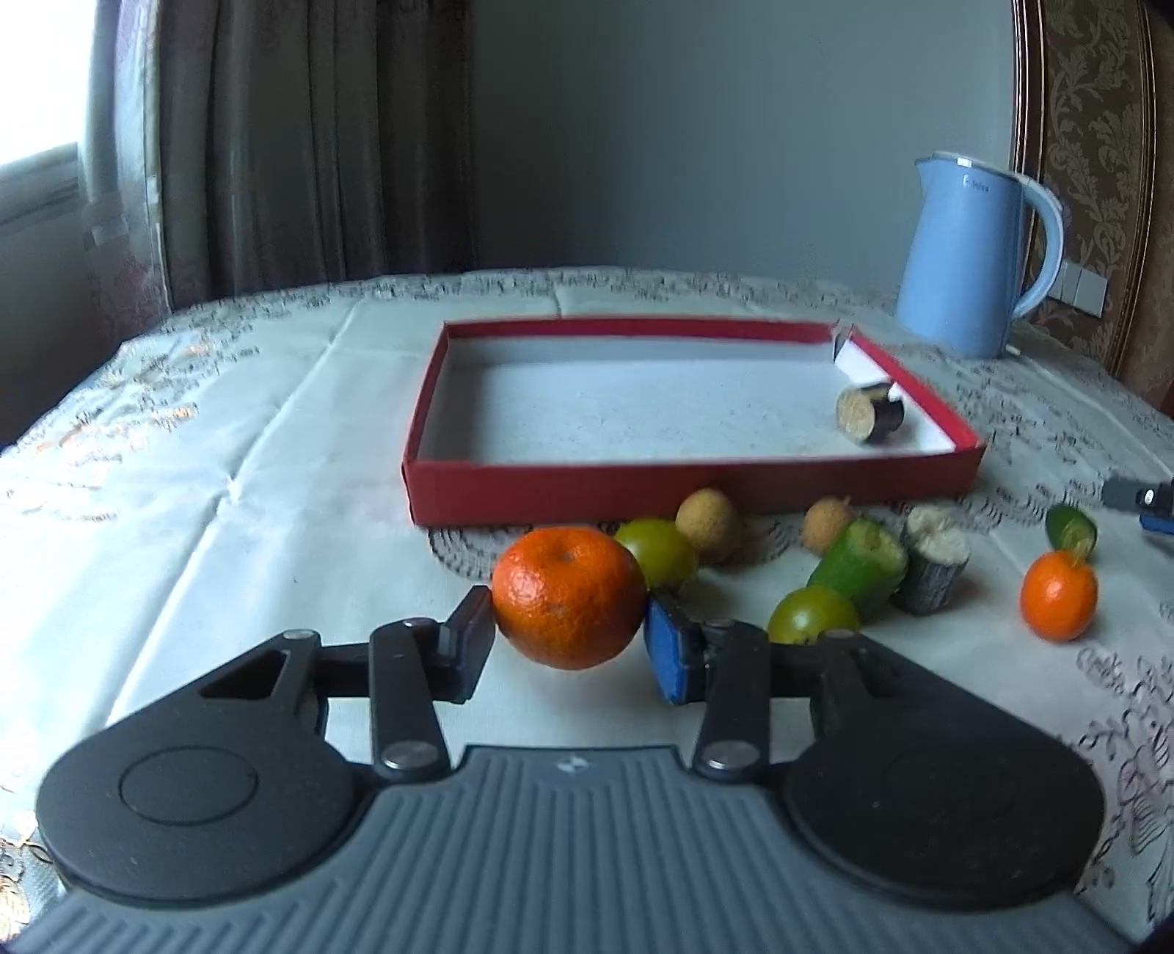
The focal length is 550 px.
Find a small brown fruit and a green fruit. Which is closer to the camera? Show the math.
Small brown fruit: pixel (709, 516), depth ≈ 21.6 cm
Green fruit: pixel (659, 550), depth ≈ 19.1 cm
Comparison: 19.1 < 21.6
Closer: green fruit
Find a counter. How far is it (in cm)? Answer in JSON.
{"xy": [242, 529], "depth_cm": 22.7}
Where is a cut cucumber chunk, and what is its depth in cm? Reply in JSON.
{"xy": [857, 566], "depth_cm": 18.7}
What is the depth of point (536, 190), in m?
1.19
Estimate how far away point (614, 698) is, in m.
0.17
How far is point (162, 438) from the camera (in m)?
0.29
